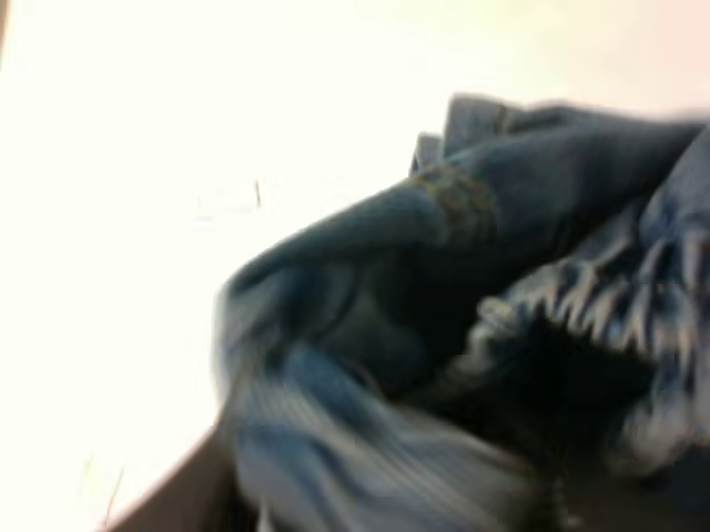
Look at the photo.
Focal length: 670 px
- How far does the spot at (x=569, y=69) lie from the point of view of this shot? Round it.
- Estimated at 8 inches.
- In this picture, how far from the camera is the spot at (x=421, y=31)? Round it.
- The depth is 9 inches.
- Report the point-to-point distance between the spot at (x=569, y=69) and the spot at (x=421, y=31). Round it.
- approx 2 inches
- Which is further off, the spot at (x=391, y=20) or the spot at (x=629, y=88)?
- the spot at (x=391, y=20)
